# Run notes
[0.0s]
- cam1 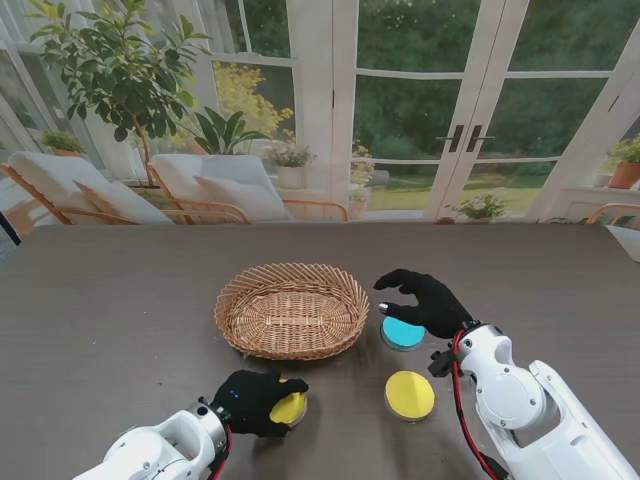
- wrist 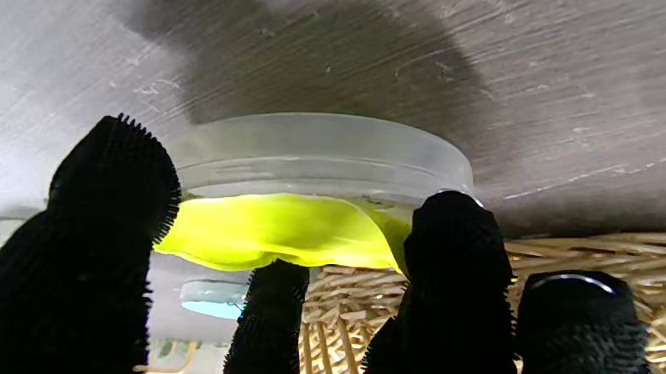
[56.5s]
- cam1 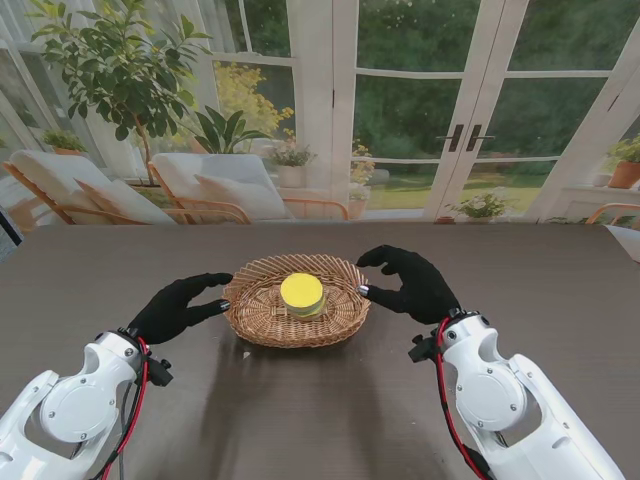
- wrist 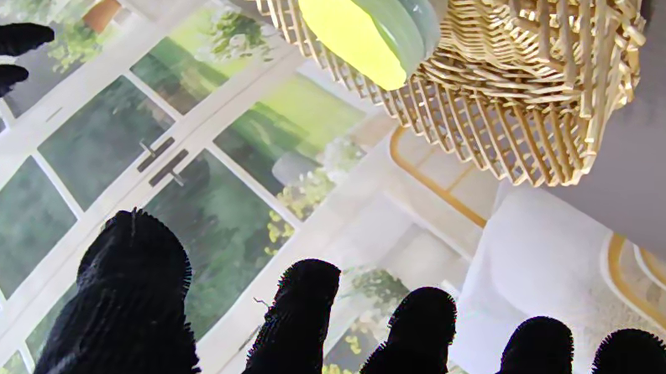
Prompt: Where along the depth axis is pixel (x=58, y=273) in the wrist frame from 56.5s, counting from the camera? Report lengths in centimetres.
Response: 71.7 centimeters

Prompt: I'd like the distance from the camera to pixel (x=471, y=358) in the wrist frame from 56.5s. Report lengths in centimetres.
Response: 47.4 centimeters

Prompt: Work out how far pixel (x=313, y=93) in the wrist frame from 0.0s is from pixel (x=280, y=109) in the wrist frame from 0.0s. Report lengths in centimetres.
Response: 1.9 centimeters

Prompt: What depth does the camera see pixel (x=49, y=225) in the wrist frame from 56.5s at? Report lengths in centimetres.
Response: 76.4 centimeters

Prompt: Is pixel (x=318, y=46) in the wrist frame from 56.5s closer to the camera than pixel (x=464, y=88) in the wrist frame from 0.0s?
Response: no

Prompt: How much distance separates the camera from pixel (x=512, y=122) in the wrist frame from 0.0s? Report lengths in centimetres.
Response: 12.2 centimeters

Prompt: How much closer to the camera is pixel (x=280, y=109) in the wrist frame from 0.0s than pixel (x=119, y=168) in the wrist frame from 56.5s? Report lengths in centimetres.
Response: 63.3 centimeters

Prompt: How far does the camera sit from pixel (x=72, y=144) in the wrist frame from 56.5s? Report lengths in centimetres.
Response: 82.7 centimeters

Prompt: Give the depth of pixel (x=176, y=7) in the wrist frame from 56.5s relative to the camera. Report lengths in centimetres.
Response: 87.6 centimeters

